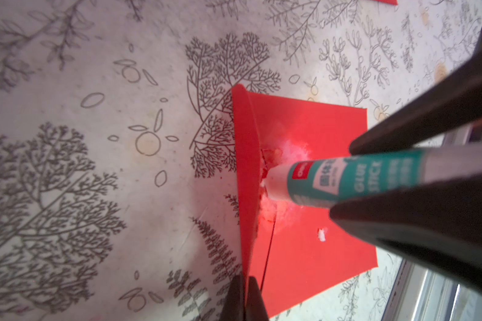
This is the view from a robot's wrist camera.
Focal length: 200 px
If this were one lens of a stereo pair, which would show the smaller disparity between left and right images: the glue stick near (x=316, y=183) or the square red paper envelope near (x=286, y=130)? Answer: the square red paper envelope
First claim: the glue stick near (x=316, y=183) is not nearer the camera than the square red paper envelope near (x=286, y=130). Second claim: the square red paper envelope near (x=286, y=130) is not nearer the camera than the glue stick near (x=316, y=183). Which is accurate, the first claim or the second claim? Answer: the second claim
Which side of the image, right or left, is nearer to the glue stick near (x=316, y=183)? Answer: right
